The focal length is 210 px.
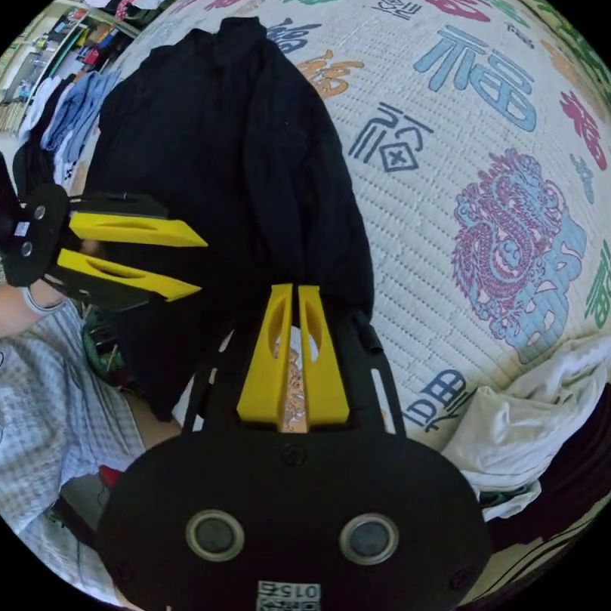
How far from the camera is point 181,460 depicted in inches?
1.64

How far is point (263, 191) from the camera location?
13.7cm

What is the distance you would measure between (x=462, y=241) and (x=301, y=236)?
11.5 cm

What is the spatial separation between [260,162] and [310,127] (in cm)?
4.8

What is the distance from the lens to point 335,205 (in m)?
0.133

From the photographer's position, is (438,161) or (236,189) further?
(236,189)

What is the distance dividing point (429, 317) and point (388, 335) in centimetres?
3.2

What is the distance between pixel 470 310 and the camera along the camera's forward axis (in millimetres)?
128

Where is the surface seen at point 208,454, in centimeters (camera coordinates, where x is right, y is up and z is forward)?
(-2.5, -4.0, 4.5)

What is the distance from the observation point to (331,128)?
0.121 m

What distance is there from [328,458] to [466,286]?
0.144 m

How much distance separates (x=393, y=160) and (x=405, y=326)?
119 millimetres

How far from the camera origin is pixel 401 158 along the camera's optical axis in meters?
0.119

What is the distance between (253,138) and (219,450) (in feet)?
0.614

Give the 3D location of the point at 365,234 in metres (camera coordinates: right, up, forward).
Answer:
(0.041, 0.048, 0.136)

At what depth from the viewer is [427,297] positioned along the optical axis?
0.441ft

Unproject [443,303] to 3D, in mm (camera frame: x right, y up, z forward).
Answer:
(98, 0, 132)

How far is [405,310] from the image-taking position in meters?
0.140

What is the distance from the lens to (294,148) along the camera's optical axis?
129mm

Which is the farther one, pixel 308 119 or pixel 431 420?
pixel 431 420
